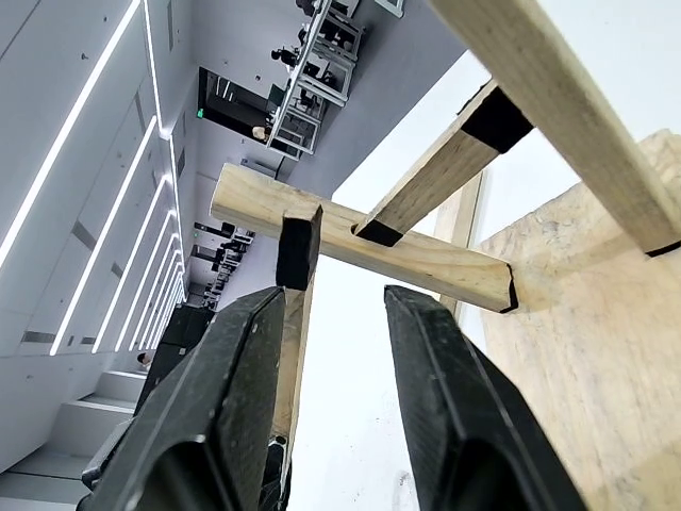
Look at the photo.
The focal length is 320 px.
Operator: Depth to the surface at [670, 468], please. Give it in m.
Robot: 0.132 m
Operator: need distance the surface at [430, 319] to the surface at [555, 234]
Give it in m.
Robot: 0.190 m
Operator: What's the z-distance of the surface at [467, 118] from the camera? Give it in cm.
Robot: 13.7 cm
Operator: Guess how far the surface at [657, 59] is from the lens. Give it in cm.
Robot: 20.3 cm
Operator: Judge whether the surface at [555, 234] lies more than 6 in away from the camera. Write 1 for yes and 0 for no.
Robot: 1
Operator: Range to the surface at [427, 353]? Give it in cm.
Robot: 6.5 cm
